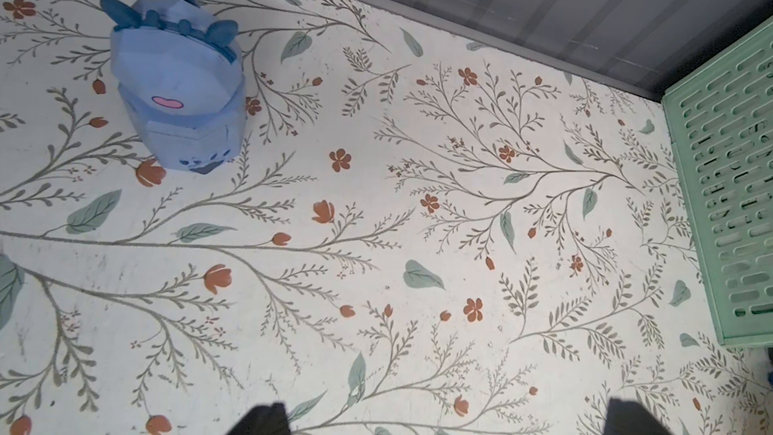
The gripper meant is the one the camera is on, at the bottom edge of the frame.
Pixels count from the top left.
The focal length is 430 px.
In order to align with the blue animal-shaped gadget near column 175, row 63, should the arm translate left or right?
left
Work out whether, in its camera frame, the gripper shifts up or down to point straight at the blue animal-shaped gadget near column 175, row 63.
up
